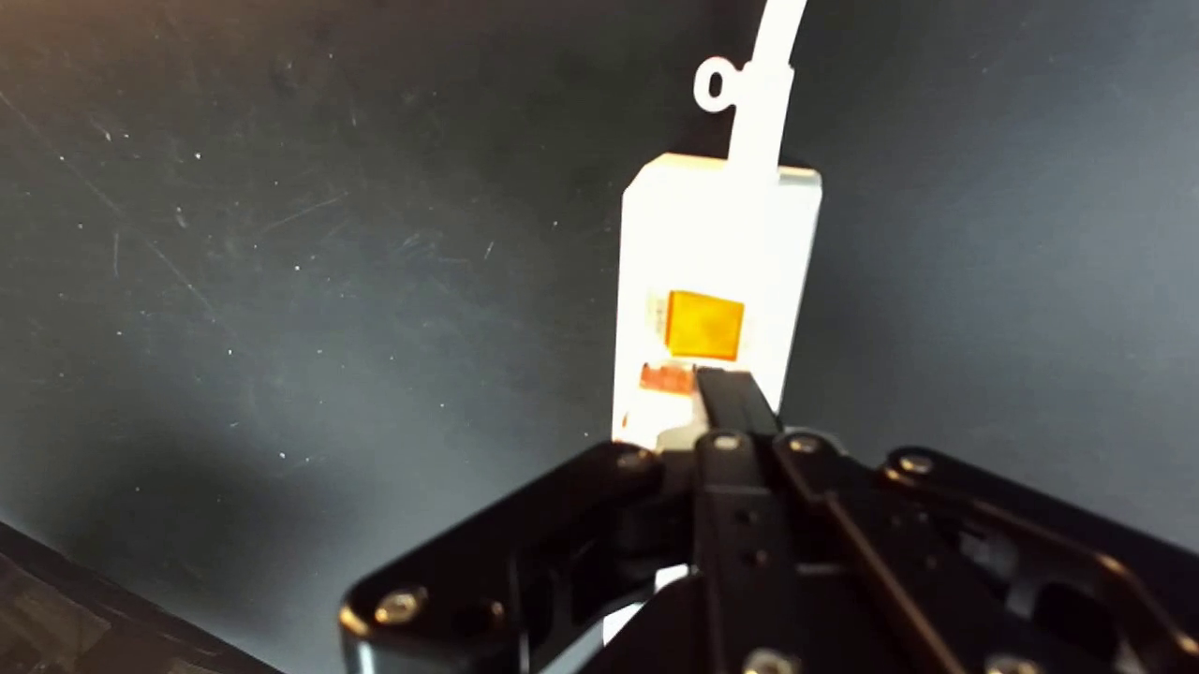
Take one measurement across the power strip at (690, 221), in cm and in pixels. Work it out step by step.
Physical size ≈ 5.4 cm
Edges: (621, 218), (814, 228)
Size in pixels = √((814 - 621)² + (228 - 218)²) = 193 px
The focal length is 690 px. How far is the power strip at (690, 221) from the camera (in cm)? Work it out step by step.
Depth = focal length × physical size / size in pixels = 690 × 5.4 / 193 = 19.3 cm
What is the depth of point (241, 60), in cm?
24.9
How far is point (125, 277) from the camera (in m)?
0.33
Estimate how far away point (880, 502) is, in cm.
10.2
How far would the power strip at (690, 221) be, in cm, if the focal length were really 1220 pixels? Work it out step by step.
Depth = focal length × physical size / size in pixels = 1220 × 5.4 / 193 = 34.1 cm
